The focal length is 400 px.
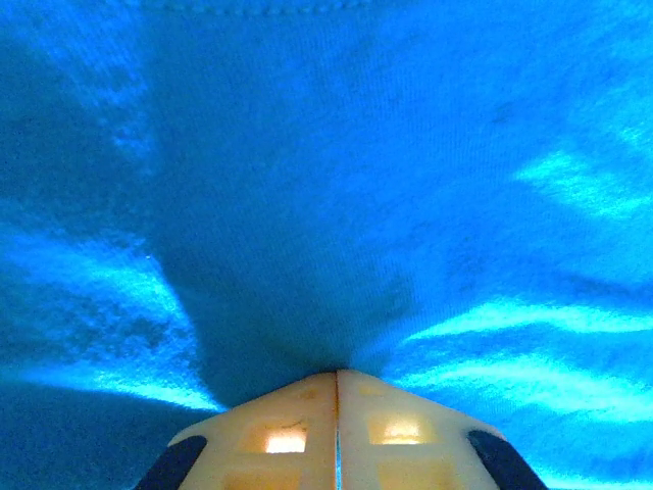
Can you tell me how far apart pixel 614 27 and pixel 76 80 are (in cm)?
9.2

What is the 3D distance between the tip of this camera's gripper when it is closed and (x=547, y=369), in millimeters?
53

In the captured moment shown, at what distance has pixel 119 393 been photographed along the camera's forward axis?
82 mm

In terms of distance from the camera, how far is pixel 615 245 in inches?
3.41

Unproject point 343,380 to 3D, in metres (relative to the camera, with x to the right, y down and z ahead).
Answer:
(0.003, 0.028, 0.083)

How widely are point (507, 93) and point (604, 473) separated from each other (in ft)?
0.345

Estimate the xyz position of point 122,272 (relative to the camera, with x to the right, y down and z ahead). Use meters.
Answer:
(-0.039, 0.005, 0.075)

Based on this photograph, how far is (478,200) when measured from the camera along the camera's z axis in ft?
0.261

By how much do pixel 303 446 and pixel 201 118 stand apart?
5.8 centimetres

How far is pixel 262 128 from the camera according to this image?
68 mm

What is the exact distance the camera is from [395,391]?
79mm

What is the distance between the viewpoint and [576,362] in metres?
0.099

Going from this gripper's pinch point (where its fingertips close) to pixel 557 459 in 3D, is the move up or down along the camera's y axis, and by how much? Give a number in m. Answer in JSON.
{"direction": "down", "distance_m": 0.022}

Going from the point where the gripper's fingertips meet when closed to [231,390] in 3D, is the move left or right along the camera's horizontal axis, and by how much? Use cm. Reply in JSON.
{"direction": "left", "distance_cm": 2.4}

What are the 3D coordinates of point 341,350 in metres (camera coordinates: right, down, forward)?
(0.002, 0.023, 0.087)

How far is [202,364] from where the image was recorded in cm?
8.4

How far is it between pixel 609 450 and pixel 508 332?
5.1 centimetres

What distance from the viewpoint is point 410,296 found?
8.3 cm

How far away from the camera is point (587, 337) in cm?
9.7

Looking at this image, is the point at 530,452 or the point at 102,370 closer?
the point at 102,370

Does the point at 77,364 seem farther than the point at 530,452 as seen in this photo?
No

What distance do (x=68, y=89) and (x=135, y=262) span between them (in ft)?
0.101

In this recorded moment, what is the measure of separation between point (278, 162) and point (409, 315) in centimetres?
4.2

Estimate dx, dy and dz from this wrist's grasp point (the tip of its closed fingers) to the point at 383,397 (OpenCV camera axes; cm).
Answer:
(0.8, -0.5, -1.7)
